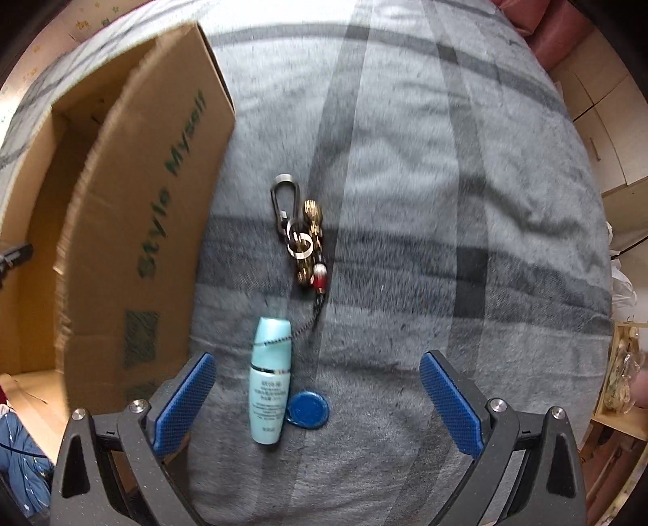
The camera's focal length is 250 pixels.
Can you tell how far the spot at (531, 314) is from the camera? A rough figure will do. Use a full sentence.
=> The spot at (531, 314) sits 15 centimeters from the camera.
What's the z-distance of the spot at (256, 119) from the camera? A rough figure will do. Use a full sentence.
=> The z-distance from the camera to the spot at (256, 119) is 18 centimeters.
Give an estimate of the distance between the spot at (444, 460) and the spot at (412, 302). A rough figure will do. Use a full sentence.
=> The direct distance between the spot at (444, 460) and the spot at (412, 302) works out to 14 centimeters.
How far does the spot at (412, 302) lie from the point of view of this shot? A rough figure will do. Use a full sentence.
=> By my estimate, the spot at (412, 302) is 16 centimeters from the camera.
